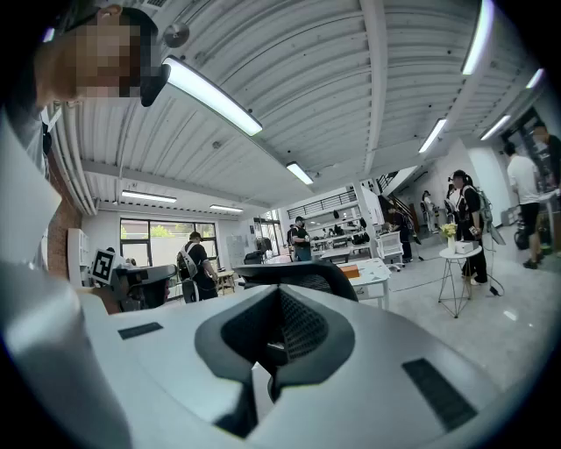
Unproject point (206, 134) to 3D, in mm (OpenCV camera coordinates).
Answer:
(-1103, -1286, 1614)

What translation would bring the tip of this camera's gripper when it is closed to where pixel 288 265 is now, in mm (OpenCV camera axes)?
(23, 31, 137)

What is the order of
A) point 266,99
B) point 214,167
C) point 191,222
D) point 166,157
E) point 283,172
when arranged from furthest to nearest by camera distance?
point 191,222, point 283,172, point 214,167, point 166,157, point 266,99

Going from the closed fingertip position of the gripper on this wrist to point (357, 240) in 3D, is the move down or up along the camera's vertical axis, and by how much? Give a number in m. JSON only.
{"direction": "down", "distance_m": 0.633}

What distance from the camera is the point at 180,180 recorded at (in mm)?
2500

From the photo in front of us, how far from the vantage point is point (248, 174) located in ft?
9.930

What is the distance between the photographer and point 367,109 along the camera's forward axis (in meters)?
1.504

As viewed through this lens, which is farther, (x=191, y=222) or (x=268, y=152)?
(x=191, y=222)

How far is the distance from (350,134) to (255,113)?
182.6 centimetres

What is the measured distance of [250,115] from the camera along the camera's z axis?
1176 millimetres

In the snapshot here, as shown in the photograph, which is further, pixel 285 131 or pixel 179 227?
pixel 179 227

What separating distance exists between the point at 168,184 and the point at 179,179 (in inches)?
10.40

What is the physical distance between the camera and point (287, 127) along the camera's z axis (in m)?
1.856

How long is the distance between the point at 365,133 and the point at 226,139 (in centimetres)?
262.9

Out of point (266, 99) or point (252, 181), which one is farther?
point (252, 181)

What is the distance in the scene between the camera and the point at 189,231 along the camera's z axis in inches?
176.83

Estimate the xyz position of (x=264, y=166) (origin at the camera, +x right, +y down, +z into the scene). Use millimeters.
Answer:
(-367, -1236, 2847)

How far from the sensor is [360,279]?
915mm

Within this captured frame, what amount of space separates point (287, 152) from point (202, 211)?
4.127 m

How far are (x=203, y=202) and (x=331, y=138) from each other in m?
4.042

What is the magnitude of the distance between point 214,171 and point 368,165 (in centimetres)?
395.3

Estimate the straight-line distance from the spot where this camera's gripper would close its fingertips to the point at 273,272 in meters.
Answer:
0.157

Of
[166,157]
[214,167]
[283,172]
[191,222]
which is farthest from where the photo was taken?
[191,222]

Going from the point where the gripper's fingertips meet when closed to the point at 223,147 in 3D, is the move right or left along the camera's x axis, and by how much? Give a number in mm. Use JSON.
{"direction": "left", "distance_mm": 961}

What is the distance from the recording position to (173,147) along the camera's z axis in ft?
5.288

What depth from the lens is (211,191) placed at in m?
3.344

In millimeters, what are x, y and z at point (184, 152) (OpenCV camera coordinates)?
(-1620, -1161, 1795)
